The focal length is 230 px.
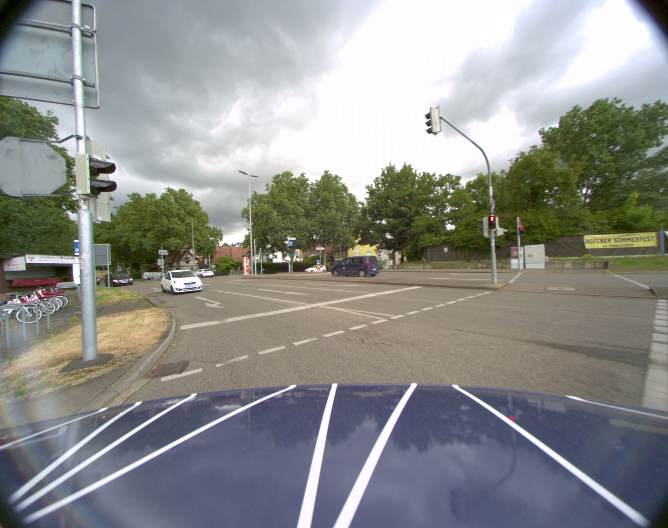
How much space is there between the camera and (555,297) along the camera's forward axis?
872 centimetres

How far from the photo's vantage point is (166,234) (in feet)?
153

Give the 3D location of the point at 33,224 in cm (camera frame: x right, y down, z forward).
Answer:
(-2516, -352, 1958)

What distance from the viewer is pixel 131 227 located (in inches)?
1853

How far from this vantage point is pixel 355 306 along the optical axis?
8748 mm

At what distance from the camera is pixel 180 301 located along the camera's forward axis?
1179cm

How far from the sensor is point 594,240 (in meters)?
17.9

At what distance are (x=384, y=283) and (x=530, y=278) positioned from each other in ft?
29.3

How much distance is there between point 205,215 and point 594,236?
6243 centimetres

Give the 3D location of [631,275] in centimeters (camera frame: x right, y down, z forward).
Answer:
(1718, 53, 1361)

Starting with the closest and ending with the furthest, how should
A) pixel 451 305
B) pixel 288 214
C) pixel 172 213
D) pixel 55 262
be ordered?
pixel 451 305 → pixel 55 262 → pixel 288 214 → pixel 172 213

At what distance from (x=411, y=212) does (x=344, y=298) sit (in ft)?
67.2

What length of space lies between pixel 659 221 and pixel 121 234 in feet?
247

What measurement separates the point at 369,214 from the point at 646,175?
25.5 metres

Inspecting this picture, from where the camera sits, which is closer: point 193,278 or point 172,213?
point 193,278

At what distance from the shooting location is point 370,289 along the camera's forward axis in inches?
518

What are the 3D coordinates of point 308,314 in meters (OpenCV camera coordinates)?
(-0.90, 1.59, 7.86)

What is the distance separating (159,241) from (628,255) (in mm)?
63867

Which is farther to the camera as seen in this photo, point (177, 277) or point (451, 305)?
point (177, 277)

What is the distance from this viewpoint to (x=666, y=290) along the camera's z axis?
28.9 ft

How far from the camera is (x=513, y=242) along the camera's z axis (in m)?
19.8

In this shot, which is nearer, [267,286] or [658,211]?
[267,286]

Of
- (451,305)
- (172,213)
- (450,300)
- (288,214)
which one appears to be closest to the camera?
(451,305)
